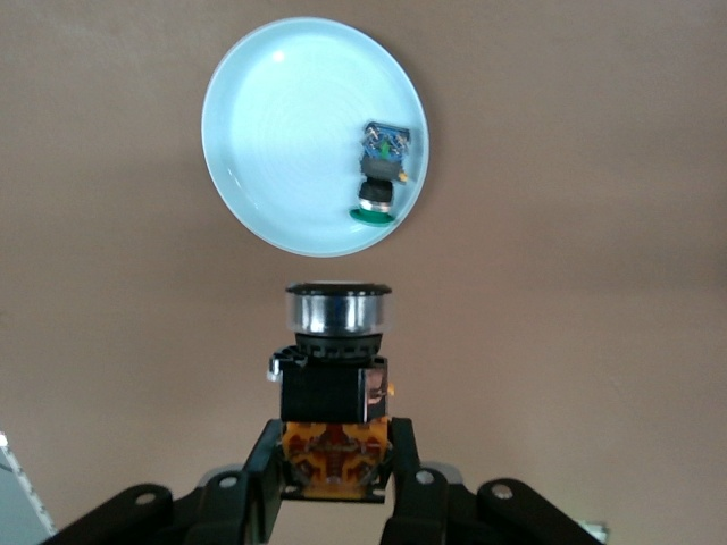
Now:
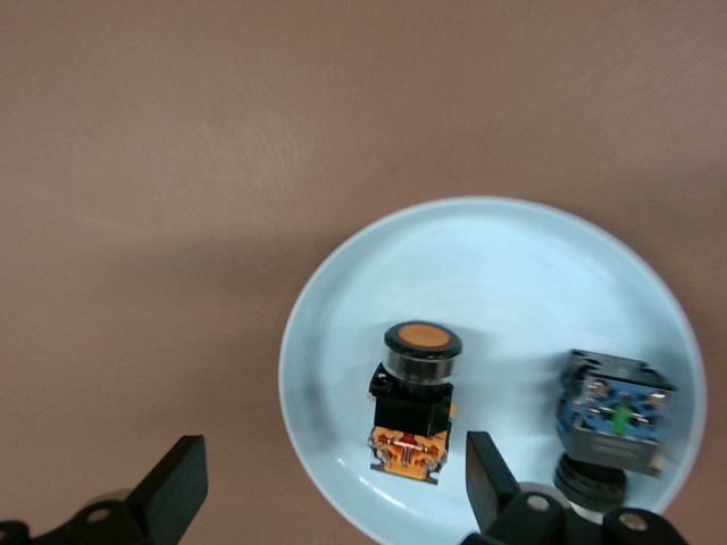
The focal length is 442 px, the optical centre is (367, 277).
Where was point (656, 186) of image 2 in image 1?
[413, 19]
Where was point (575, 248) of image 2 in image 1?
[368, 54]
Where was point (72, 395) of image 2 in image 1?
[56, 162]
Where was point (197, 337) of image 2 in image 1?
[145, 116]
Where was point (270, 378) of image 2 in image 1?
[196, 144]
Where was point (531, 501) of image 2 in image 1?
on the gripper
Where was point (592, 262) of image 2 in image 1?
[377, 64]
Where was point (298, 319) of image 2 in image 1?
[210, 95]
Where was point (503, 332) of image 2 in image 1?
[333, 109]
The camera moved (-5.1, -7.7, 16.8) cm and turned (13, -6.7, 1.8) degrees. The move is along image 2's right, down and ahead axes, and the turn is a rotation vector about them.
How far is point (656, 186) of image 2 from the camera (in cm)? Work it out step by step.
In image 1: (413, 19)
Lens distortion: small
Without the rotation = (413, 19) rotated by (-13, 6.7, -1.8) degrees = (453, 135)
Disparity in x = 453 - 656 = -203 px
Pixels from centre = 453 - 367 = 86 px
Depth = (focal length * move right - pixels from centre * move ahead) / disparity = (442 * (-5.1) - 86 * 16.8) / (-203) = (-2254.2 - 1444.8) / (-203) = -3699 / (-203) = 18.2 cm
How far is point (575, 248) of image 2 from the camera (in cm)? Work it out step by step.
In image 1: (368, 54)
Lens distortion: small
Without the rotation = (368, 54) rotated by (-13, 6.7, -1.8) degrees = (413, 167)
Disparity in x = 413 - 575 = -162 px
Pixels from centre = 413 - 367 = 46 px
Depth = (focal length * move right - pixels from centre * move ahead) / disparity = (442 * (-5.1) - 46 * 16.8) / (-162) = (-2254.2 - 772.8) / (-162) = -3027 / (-162) = 18.7 cm
